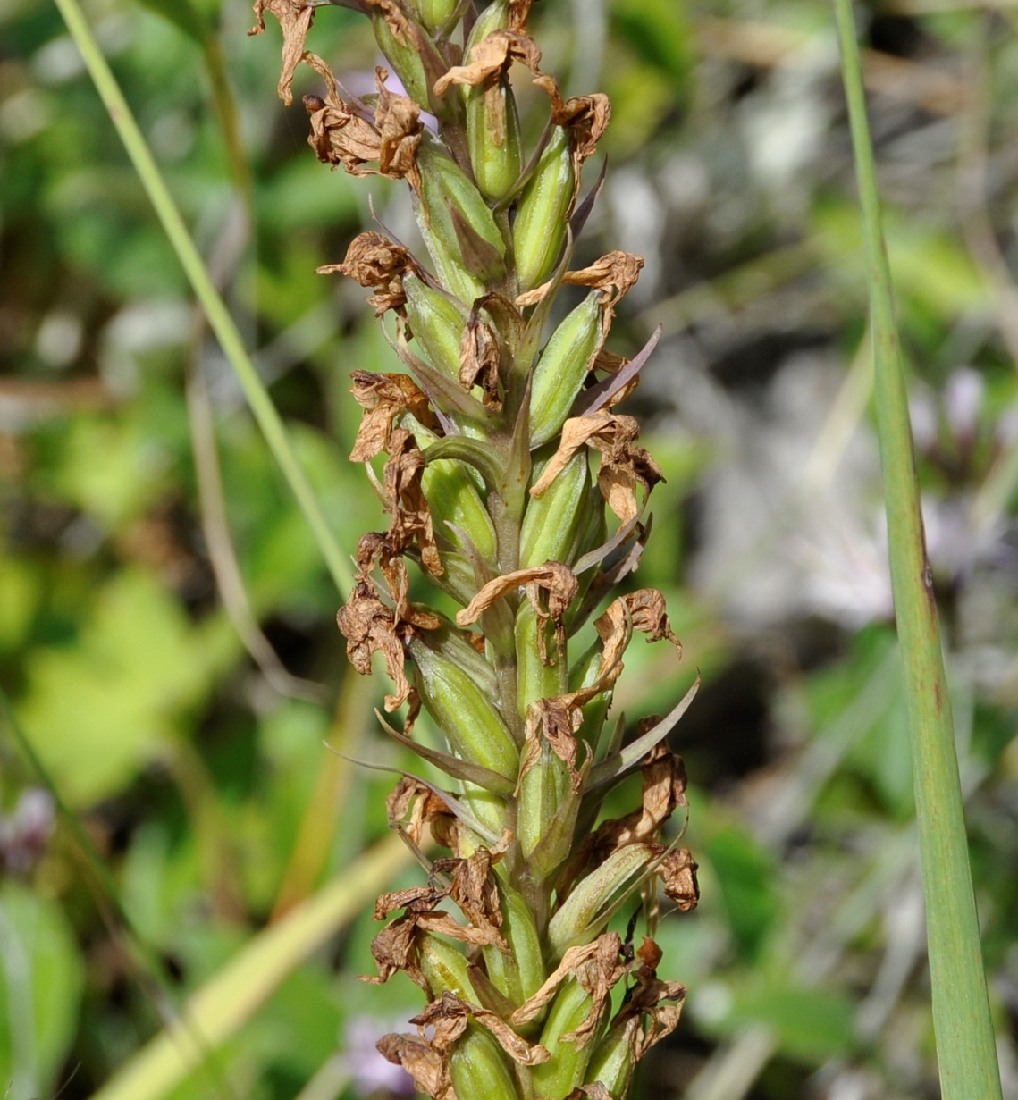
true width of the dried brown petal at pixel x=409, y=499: 3 mm
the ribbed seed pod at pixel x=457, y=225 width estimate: 5 mm
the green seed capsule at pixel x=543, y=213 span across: 4 mm
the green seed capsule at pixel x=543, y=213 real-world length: 12 mm
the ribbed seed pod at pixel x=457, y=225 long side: 12 mm
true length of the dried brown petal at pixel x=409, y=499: 11 mm
